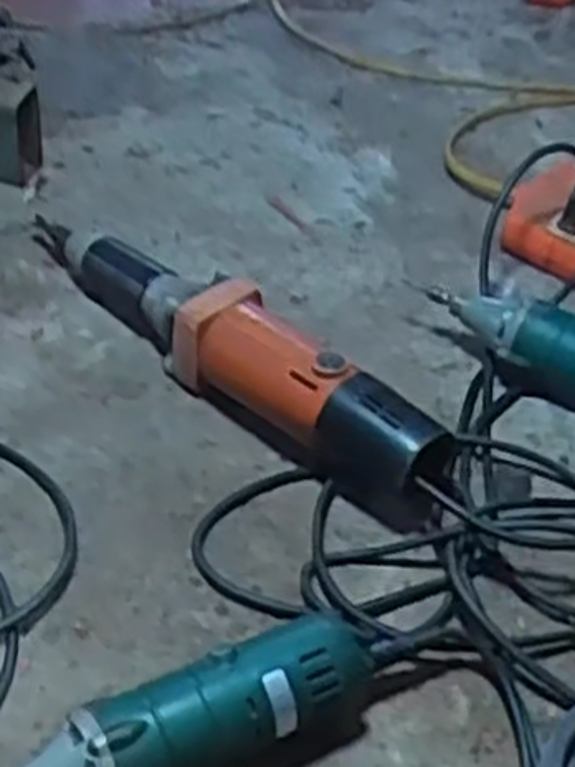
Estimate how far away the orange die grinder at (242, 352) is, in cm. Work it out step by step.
Endpoints: (34, 218), (433, 513)
Actual size ≈ 34.7 cm
Size in pixels = sqrt((433 - 34)^2 + (513 - 218)^2) = 496 px
Focal length ≈ 1100 px
Distance from the camera = focal length * actual size / size in pixels = 1100 * 34.7 / 496 = 77.0 cm
